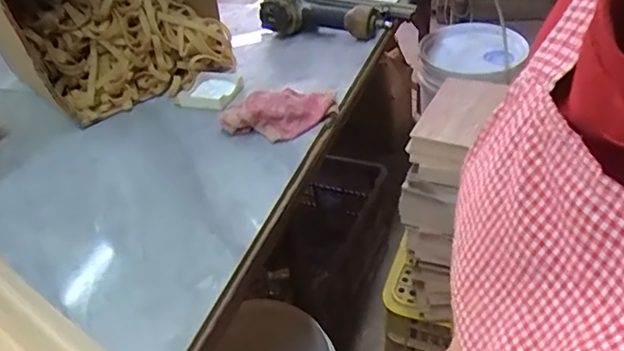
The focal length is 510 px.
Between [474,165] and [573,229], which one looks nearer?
[573,229]

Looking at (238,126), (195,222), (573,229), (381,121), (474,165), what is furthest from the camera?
(381,121)

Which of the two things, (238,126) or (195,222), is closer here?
(195,222)

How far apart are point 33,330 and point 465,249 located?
1.132 ft

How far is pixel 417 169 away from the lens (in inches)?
27.21

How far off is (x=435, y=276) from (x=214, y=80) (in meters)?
0.468

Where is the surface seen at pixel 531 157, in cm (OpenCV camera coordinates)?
(9.1, -0.8, 20.9)

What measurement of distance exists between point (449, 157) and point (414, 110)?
1.101 m

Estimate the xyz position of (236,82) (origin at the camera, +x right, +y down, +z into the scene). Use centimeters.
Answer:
(-11.2, -13.8, 75.2)

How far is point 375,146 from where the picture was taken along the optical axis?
4.692 ft

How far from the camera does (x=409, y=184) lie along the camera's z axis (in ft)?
2.413

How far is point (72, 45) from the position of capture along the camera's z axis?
0.739 meters

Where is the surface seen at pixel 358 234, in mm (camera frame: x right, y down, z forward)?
(110, 140, 1194)

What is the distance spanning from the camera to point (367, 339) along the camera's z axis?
111.9 cm

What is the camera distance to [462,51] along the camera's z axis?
4.667 ft

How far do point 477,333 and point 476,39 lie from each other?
136.6 centimetres

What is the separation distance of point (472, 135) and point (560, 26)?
0.455 m

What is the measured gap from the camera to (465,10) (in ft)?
6.030

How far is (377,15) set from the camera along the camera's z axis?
32.16 inches

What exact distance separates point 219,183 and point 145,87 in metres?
0.271

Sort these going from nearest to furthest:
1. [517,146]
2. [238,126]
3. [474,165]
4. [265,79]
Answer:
[517,146]
[474,165]
[238,126]
[265,79]

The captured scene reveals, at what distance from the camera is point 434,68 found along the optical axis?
139.0 centimetres

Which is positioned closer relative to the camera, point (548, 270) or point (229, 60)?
point (548, 270)
